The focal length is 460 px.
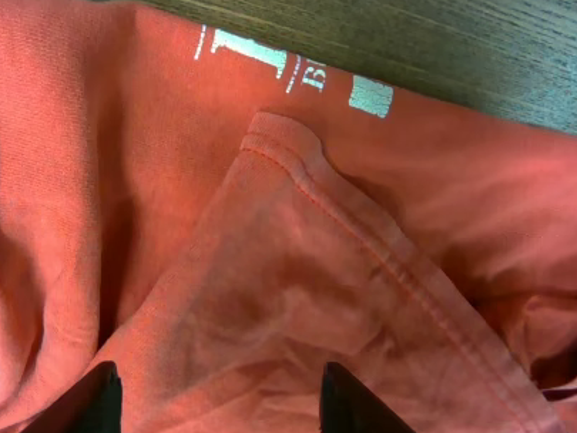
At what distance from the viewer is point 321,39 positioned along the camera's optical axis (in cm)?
15.0

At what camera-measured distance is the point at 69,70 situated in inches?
4.42

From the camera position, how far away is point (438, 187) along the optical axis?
0.586ft

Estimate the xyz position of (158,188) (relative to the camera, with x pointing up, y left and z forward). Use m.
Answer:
(0.009, 0.042, 0.145)

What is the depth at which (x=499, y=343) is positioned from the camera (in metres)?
0.190

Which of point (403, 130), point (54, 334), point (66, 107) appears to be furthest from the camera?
point (403, 130)

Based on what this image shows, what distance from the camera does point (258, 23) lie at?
5.61 inches

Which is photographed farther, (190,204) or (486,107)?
(486,107)

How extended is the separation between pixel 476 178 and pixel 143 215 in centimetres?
12.2

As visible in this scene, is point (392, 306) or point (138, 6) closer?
point (138, 6)

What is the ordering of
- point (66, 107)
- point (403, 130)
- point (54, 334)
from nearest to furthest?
point (66, 107)
point (54, 334)
point (403, 130)

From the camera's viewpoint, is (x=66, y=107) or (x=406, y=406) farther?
(x=406, y=406)

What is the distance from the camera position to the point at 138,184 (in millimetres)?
142

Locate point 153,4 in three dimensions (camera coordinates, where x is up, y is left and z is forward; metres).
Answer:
(0.062, 0.040, 0.132)

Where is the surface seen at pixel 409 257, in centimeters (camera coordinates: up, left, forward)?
(-1.5, -4.3, 17.5)

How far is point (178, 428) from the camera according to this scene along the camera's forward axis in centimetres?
16.3

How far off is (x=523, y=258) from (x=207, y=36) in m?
0.155

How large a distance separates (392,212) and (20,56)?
132 millimetres

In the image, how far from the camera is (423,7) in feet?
0.509

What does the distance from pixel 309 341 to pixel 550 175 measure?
111mm

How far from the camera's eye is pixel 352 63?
156 millimetres

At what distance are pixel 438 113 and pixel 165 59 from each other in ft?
0.305

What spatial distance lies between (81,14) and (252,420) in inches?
5.87
